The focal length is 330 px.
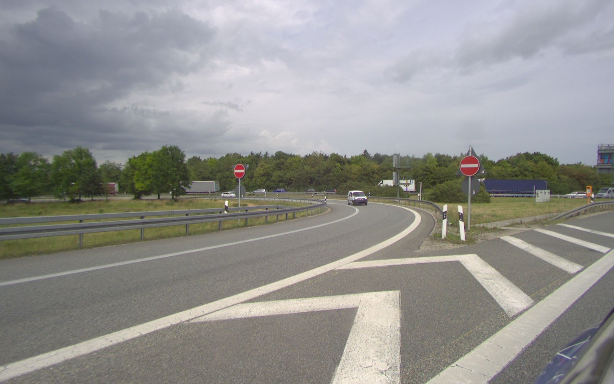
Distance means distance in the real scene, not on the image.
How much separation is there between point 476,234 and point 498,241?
157 cm

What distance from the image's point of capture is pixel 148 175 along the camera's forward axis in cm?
7701

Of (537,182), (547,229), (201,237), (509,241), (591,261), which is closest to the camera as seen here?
(591,261)

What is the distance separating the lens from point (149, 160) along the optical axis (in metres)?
76.0

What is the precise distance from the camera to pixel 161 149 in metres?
74.1

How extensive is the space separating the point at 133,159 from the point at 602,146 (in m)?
104

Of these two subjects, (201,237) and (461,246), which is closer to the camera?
(461,246)

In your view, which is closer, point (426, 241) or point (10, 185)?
point (426, 241)

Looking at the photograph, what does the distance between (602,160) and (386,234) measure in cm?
8752

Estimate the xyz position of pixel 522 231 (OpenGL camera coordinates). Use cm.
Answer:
(754, -134, -1173)

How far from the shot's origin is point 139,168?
7571 centimetres

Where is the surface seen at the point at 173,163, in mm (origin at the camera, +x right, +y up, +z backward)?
(-29624, 6023, -72791)

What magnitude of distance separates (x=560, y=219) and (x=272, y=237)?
48.3ft

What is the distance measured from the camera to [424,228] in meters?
13.1

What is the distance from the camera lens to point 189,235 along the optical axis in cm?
1231

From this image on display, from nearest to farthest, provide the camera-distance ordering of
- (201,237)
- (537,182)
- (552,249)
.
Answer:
1. (552,249)
2. (201,237)
3. (537,182)

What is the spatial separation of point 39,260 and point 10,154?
94.7 metres

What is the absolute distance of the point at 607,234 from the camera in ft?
36.5

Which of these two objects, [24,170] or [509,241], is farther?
[24,170]

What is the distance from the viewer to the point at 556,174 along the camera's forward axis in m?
80.9

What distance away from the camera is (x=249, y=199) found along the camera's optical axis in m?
72.9

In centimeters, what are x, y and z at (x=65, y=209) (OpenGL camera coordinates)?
(-4435, -300, -5995)

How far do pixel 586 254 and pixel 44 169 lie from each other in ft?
322
